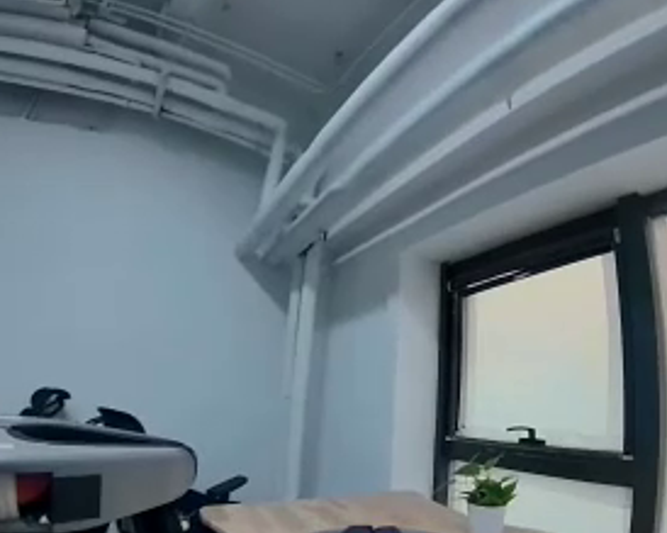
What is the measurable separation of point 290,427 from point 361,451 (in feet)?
1.426

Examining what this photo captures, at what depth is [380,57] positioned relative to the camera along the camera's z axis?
6.580 feet

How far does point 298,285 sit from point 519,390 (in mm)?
1316

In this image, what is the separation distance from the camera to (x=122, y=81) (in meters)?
1.978

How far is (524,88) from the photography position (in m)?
0.931

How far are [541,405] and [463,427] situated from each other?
392 mm

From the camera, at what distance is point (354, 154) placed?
1533 millimetres

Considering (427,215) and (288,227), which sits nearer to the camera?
(427,215)

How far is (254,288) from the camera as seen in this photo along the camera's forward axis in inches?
87.87

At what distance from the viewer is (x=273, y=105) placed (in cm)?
235.0

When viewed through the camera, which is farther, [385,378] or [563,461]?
[385,378]

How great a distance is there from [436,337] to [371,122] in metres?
0.914

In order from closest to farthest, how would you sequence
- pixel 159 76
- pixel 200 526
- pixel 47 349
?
1. pixel 200 526
2. pixel 47 349
3. pixel 159 76

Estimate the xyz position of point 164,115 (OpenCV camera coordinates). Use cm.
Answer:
(-98.2, -89.9, 212.7)

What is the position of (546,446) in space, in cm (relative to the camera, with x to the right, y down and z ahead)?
(72.3, 59.0, 102.2)

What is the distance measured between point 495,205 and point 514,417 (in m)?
0.779

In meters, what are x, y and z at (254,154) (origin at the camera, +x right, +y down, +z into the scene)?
(-0.520, -0.741, 2.491)

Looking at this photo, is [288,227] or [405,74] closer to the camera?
[405,74]

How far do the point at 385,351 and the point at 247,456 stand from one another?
3.410ft

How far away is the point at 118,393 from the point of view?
1.701 m

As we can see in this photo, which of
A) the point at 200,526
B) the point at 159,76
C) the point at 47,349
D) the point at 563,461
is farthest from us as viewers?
the point at 159,76

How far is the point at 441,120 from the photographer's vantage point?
111.8 centimetres

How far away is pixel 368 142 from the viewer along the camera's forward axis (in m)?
1.391
